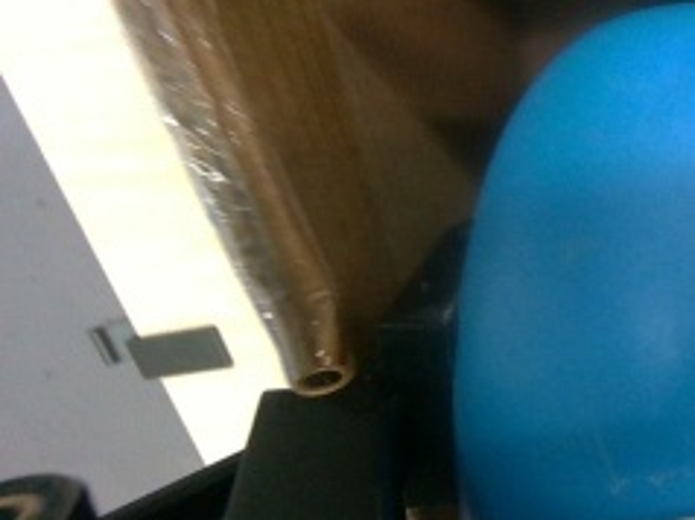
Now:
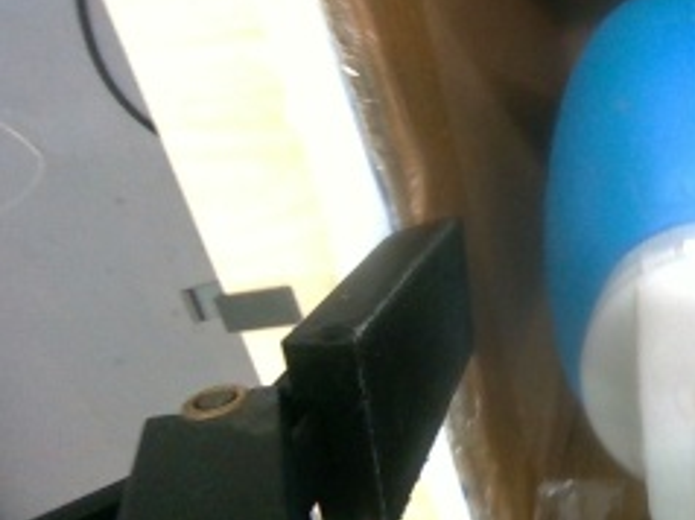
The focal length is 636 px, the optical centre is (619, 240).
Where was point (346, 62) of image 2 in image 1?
[192, 156]
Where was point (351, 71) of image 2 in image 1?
[202, 169]
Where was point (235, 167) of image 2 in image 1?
[139, 194]
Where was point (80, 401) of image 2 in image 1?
[3, 419]
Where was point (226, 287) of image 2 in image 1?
[139, 329]
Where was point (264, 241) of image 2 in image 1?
[180, 276]
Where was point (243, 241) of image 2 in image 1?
[155, 277]
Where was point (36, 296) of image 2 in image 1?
out of view
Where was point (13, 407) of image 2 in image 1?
out of view
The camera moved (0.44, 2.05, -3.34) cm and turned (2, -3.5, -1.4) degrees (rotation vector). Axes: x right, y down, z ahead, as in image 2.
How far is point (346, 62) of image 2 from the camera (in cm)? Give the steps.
Same point in image 1: (192, 156)
Lens distortion: small
With the camera's turn undone = (192, 156) rotated by (-2, 3.5, 1.4) degrees = (250, 172)
Shift in y = 172 - 62 = 110 px
Pixels from centre = 172 - 240 = -68 px
Depth = (focal length * move down - pixels from centre * move ahead) / shift = (636 * 2.05 - (-68) * (-3.34)) / 110 = (1303.8 - 227.12) / 110 = 1076.68 / 110 = 9.8 cm
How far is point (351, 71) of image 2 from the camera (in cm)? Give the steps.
Same point in image 1: (202, 169)
Lens distortion: small
With the camera's turn undone = (202, 169) rotated by (-2, 3.5, 1.4) degrees = (258, 184)
Shift in y = 184 - 71 = 113 px
Pixels from centre = 184 - 240 = -56 px
Depth = (focal length * move down - pixels from centre * move ahead) / shift = (636 * 2.05 - (-56) * (-3.34)) / 113 = (1303.8 - 187.04) / 113 = 1116.76 / 113 = 9.9 cm
